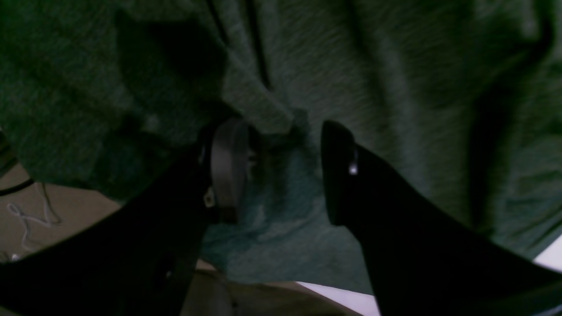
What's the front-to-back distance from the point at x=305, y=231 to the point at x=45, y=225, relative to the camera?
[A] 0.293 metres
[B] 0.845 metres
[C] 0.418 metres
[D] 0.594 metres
[B]
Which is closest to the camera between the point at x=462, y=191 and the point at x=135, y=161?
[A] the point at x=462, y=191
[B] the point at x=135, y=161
[B]
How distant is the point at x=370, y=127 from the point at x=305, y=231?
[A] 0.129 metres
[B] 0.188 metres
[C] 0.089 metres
[C]
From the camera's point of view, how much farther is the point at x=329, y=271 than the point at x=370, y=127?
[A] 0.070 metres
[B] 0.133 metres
[A]
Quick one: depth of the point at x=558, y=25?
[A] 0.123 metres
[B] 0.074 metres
[A]
